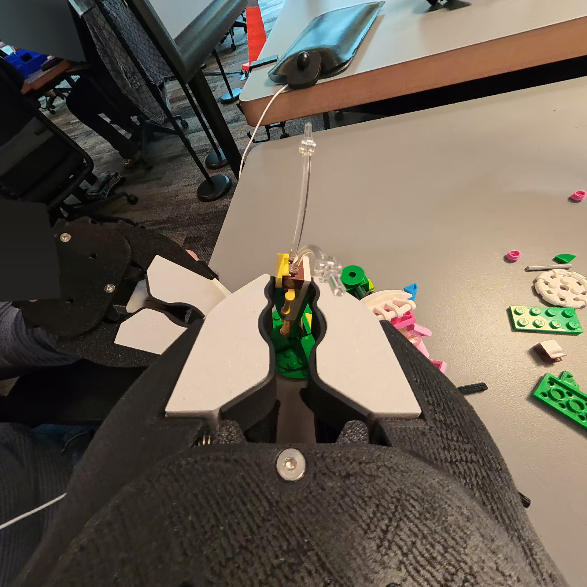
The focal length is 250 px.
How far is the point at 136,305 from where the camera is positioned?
0.550 ft

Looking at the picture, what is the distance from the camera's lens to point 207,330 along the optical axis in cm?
8.7

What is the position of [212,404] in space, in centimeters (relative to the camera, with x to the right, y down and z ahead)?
(-2.1, 2.9, 6.4)

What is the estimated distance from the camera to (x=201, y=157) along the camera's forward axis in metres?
1.957

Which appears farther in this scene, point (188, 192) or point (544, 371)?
point (188, 192)

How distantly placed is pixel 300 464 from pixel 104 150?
11.617ft

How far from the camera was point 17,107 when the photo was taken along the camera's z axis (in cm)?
112.9

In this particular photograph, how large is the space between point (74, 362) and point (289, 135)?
0.425 metres

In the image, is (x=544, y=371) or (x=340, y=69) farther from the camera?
(x=340, y=69)

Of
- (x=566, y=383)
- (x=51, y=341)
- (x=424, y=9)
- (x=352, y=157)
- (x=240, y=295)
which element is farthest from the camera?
(x=424, y=9)

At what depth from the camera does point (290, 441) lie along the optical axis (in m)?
0.158

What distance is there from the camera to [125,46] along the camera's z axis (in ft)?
3.407

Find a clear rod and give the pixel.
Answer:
(301, 197)

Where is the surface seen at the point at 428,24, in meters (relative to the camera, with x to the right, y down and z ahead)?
(0.164, -0.328, 0.301)

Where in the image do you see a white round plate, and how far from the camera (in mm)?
[560, 287], 162 mm

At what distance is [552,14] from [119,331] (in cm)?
47.4

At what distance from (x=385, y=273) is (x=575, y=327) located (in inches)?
4.44

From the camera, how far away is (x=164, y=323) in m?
0.158

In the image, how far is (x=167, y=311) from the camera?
0.539ft
